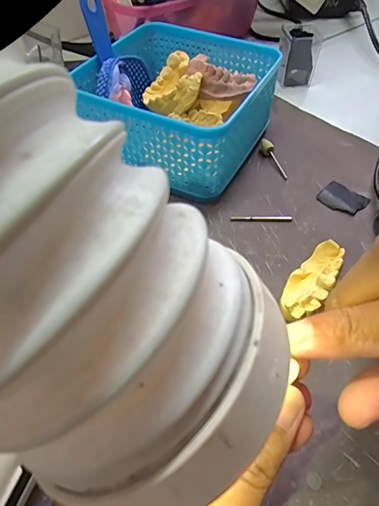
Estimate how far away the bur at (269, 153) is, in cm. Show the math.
Opposite edges: (260, 142), (287, 176)
True span ≈ 3.6 cm
Span in pixels = √((287 - 260)² + (176 - 142)²) = 43 px
Focal length ≈ 360 px
Depth = focal length × true span / span in pixels = 360 × 3.6 / 43 = 30.1 cm
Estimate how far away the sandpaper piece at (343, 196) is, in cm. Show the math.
Opposite edges: (322, 188), (363, 209)
True span ≈ 3.4 cm
Span in pixels = √((363 - 322)² + (209 - 188)²) = 46 px
Depth = focal length × true span / span in pixels = 360 × 3.4 / 46 = 26.6 cm
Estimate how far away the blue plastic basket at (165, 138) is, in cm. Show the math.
Opposite edges: (70, 74), (278, 74)
True span ≈ 17.0 cm
Span in pixels = 278 - 70 = 208 px
Depth = focal length × true span / span in pixels = 360 × 17.0 / 208 = 29.4 cm
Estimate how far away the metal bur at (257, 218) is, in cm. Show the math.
Opposite edges: (229, 219), (292, 219)
True span ≈ 4.5 cm
Span in pixels = 292 - 229 = 63 px
Depth = focal length × true span / span in pixels = 360 × 4.5 / 63 = 25.7 cm
